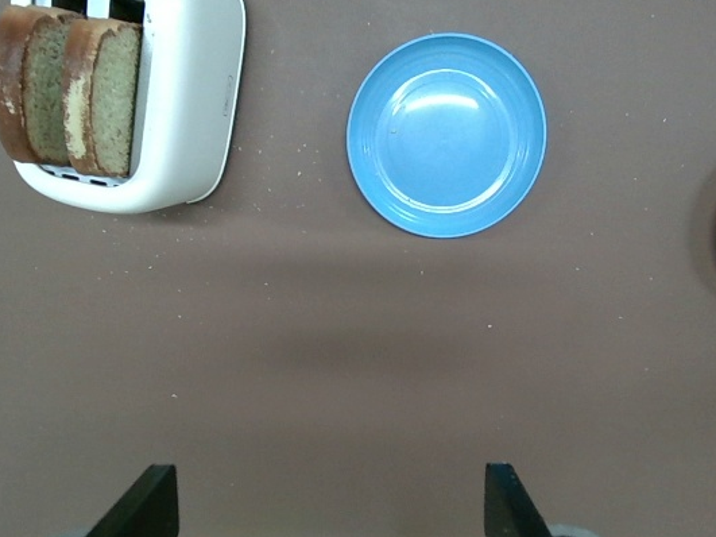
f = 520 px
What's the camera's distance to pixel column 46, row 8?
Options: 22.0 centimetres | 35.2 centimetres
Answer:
35.2 centimetres
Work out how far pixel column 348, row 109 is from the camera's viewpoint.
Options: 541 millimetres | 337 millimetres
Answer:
541 millimetres
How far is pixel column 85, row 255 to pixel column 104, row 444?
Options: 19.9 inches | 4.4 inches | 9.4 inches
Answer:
9.4 inches
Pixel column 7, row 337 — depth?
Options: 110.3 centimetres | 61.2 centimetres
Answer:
61.2 centimetres
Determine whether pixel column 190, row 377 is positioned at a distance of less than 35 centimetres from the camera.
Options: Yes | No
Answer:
No
